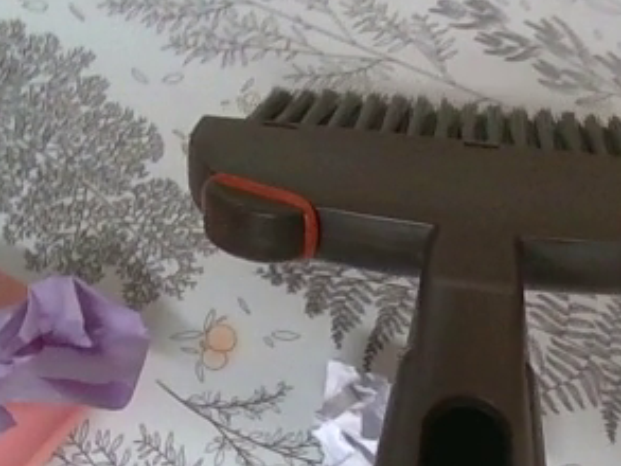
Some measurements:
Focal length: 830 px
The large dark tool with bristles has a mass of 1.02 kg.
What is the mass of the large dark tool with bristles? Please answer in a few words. 1.02 kg
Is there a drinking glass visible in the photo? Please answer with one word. No
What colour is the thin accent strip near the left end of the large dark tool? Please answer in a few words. Orange-red
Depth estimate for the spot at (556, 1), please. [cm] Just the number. 36.6
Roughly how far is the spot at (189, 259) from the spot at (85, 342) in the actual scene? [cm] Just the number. 5.2
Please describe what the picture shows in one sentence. A dark brush-like tool with a row of bristles extends over a pale surface patterned with plants, with crumpled purple and white pieces and a coral-coloured item nearby.
